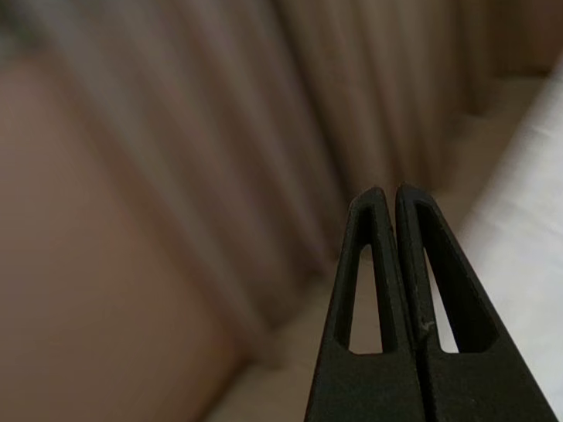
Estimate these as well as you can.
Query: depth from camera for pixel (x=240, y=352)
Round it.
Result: roughly 1.5 m
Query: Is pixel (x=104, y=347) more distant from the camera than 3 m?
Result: no
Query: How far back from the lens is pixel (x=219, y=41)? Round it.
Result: roughly 1.1 m
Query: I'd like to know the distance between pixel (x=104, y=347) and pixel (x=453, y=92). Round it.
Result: roughly 1.4 m
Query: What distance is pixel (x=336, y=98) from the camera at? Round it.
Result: roughly 1.4 m
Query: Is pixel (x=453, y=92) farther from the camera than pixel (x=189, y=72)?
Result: yes
